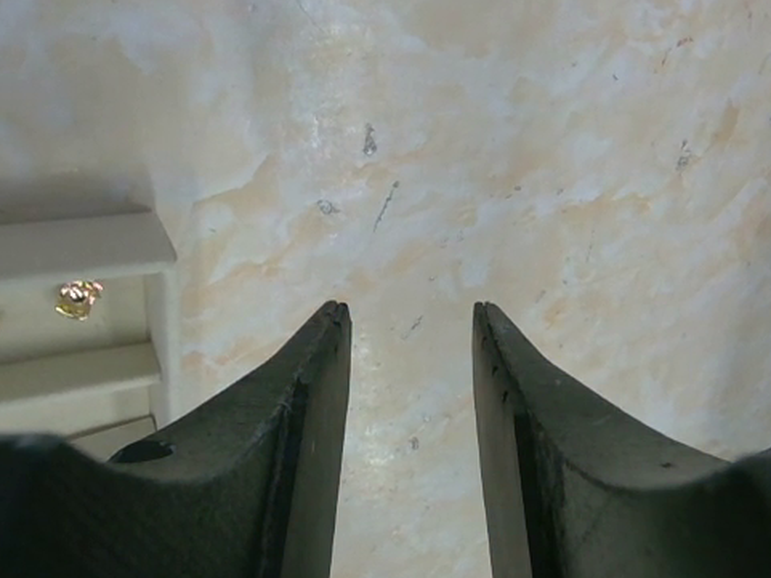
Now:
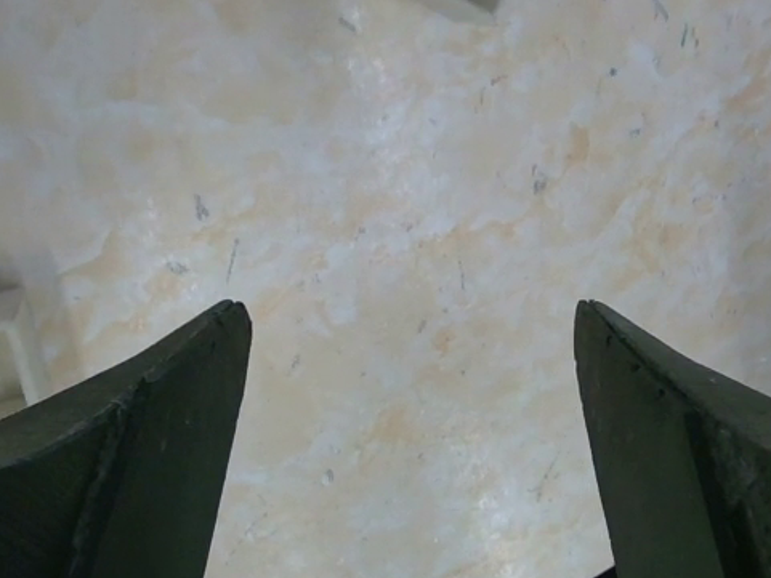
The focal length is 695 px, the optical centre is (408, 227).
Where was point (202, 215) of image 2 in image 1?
[369, 149]
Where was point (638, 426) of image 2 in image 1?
on the gripper
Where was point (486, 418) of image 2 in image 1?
hidden
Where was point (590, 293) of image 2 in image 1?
[688, 277]
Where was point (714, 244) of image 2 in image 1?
out of view
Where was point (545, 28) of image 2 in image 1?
out of view
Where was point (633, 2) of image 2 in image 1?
out of view
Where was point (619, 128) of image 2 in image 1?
[764, 112]
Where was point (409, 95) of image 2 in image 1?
[603, 43]
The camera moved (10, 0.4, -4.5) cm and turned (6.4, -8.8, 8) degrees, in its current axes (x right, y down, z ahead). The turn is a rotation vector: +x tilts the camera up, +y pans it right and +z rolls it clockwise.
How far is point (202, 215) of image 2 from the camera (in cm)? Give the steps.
Match in image 1: (369, 149)
Lens distortion: small
With the camera's turn undone = (369, 149) rotated by (-6.4, 8.8, -8) degrees = (471, 225)
Disparity in x = 471 - 202 = 269 px
Pixels from centre = 471 - 408 = 63 px
Depth = (focal length * move right - pixels from centre * move ahead) / disparity = (695 * 10 - 63 * (-4.5)) / 269 = (6950 - (-283.5)) / 269 = 7233.5 / 269 = 26.9 cm
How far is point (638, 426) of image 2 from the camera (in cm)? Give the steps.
Match in image 1: it moves with the camera, so can't triangulate
Depth by eye ≈ 10.6 cm
